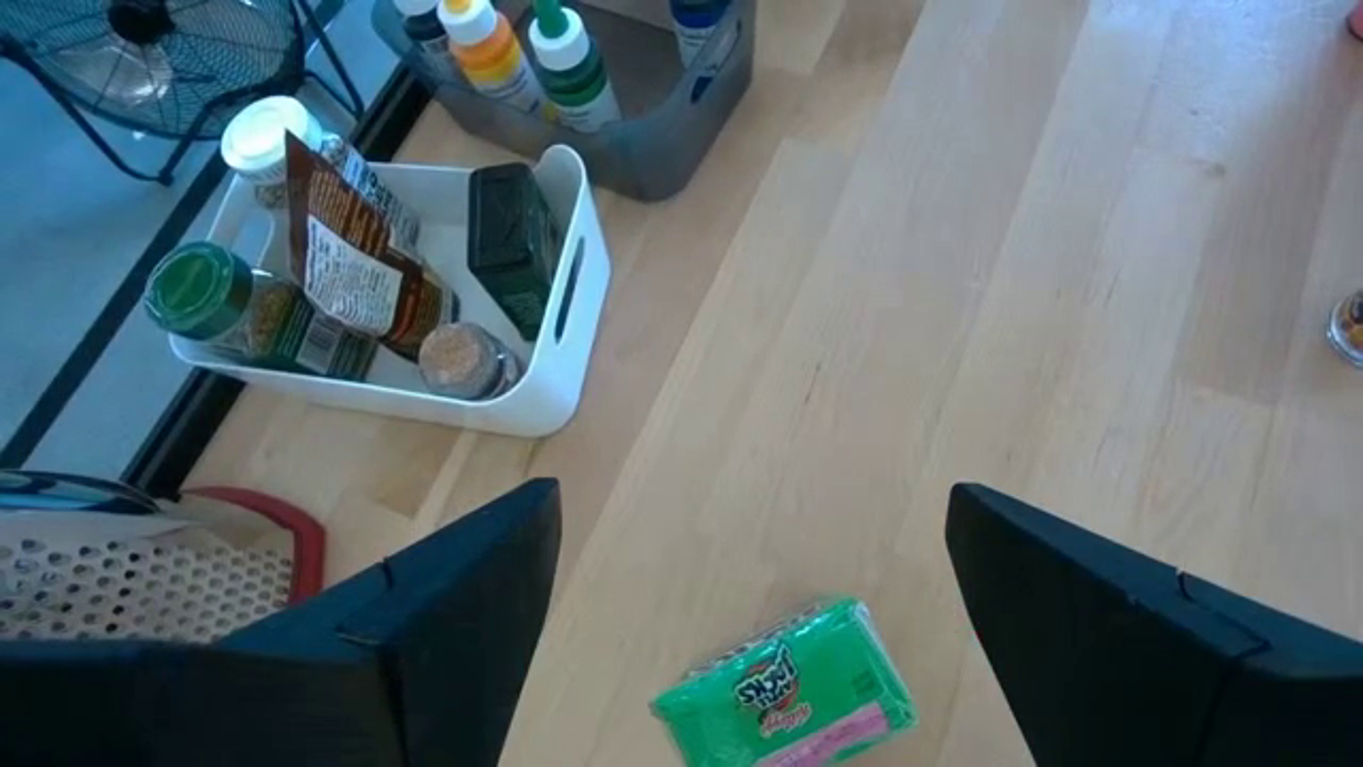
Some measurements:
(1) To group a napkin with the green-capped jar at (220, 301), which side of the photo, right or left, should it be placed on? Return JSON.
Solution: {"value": "left"}
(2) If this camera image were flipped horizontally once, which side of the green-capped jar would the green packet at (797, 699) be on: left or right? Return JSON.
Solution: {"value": "left"}
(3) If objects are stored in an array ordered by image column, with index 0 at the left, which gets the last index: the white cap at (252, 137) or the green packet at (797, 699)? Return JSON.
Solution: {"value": "the green packet"}
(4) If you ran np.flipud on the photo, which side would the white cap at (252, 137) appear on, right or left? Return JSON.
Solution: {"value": "left"}
